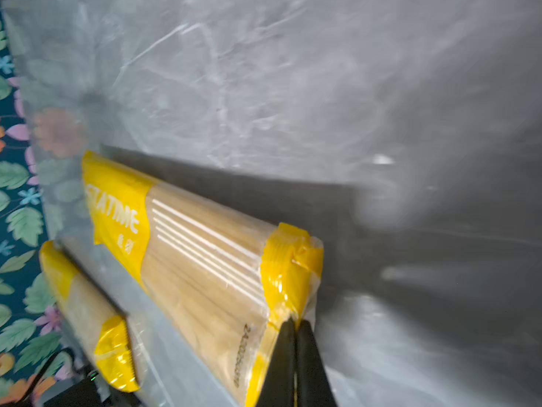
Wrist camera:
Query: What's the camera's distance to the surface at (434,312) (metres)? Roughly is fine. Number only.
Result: 0.09
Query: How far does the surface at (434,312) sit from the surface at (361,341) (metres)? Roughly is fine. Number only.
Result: 0.04
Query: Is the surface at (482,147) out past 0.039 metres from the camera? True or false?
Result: True
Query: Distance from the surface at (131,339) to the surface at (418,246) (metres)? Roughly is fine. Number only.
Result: 0.34
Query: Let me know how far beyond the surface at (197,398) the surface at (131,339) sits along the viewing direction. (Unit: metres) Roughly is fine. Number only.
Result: 0.09
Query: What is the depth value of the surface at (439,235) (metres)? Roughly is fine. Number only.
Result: 0.08
